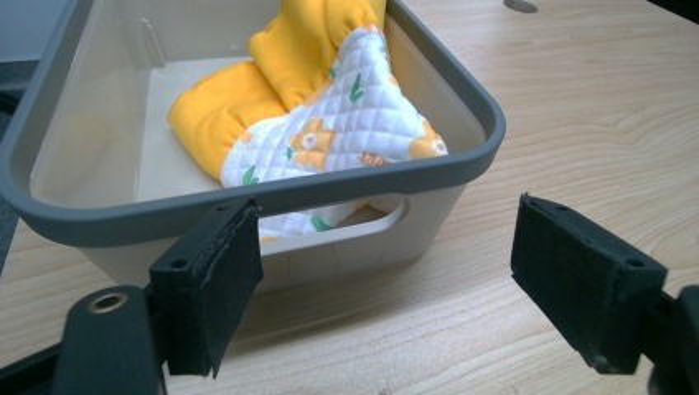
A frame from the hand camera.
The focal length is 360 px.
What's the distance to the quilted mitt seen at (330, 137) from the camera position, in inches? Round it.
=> 8
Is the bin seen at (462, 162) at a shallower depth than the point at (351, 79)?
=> yes
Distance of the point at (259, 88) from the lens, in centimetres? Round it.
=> 25
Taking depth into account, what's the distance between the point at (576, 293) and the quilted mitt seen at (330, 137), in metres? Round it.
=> 0.14
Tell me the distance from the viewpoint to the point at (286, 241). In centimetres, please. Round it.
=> 15
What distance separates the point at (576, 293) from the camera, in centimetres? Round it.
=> 8
